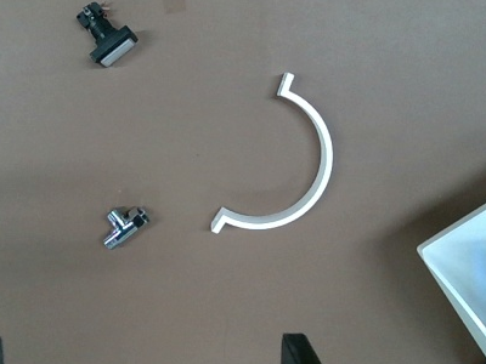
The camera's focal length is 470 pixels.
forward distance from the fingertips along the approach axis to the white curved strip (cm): 36
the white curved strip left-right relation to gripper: right
